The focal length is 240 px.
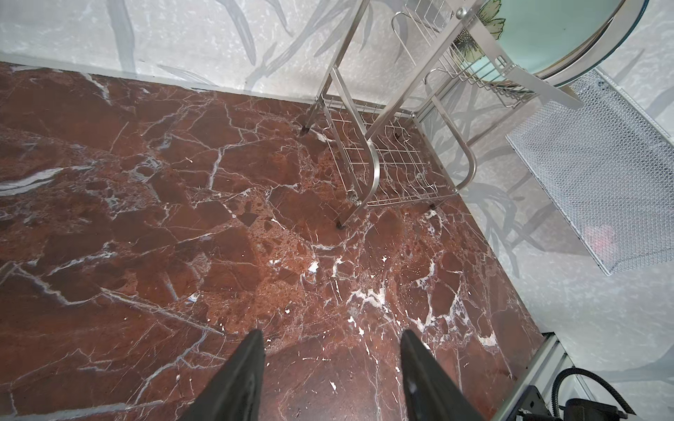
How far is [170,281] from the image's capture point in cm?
29.5

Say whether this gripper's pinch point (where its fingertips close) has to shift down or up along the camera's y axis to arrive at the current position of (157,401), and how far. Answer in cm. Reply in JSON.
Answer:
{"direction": "down", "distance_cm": 13.6}

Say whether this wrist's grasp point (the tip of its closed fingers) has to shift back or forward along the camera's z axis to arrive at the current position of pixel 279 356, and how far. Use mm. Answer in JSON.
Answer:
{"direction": "forward", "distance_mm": 219}

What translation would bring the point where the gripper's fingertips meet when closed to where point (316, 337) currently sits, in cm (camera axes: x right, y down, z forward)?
(-2.9, 12.6, 25.2)

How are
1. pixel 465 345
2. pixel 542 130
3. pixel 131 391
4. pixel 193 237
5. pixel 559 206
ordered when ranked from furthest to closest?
pixel 542 130 → pixel 559 206 → pixel 465 345 → pixel 193 237 → pixel 131 391

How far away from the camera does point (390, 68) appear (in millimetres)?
654

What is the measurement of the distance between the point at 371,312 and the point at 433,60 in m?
0.358

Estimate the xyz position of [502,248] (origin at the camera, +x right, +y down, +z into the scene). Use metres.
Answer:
(0.506, 0.112, 0.715)

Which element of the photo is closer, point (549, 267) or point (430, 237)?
point (430, 237)

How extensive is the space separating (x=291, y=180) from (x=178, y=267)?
9.03 inches

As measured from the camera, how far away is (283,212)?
0.418 metres

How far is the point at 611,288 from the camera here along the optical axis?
54.9 centimetres

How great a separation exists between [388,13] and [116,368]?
712 mm

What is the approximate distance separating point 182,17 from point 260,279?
1.368 feet

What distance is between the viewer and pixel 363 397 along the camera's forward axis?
0.340 metres

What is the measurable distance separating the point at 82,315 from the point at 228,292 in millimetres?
140

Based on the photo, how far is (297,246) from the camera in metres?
0.399

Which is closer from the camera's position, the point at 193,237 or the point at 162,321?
the point at 162,321

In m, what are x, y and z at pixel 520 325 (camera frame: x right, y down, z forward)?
(0.463, 0.272, 0.590)

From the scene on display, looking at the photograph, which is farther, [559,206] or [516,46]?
[559,206]

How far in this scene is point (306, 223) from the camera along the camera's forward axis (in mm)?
429

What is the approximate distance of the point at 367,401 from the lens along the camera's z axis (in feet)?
1.116

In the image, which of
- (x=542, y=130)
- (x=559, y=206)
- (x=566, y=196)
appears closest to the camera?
(x=559, y=206)

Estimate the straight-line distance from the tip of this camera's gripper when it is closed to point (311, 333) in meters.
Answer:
0.281

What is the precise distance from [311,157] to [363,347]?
35.3cm

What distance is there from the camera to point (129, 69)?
1.362 ft

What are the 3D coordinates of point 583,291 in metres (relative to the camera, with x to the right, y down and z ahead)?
(0.617, 0.193, 0.587)
